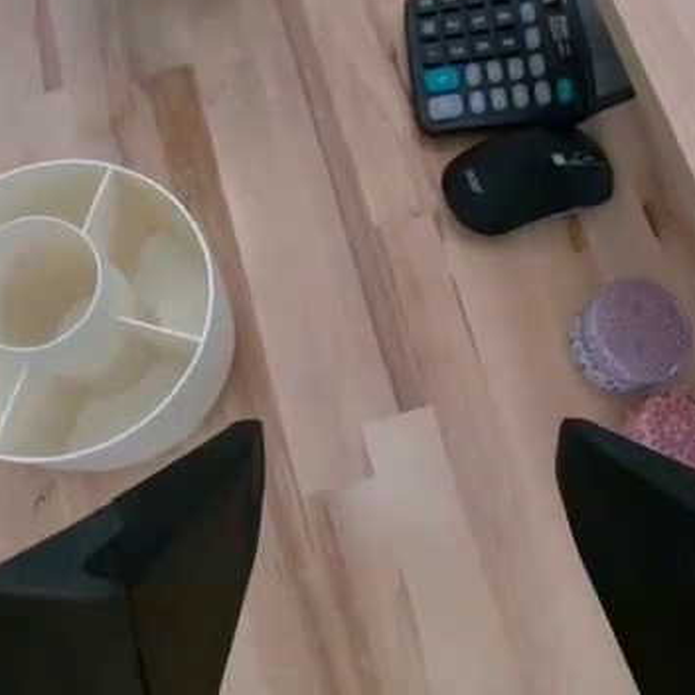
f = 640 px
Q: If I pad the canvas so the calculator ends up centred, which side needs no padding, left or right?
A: Left.
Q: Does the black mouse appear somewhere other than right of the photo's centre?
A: No.
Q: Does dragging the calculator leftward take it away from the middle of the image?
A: No.
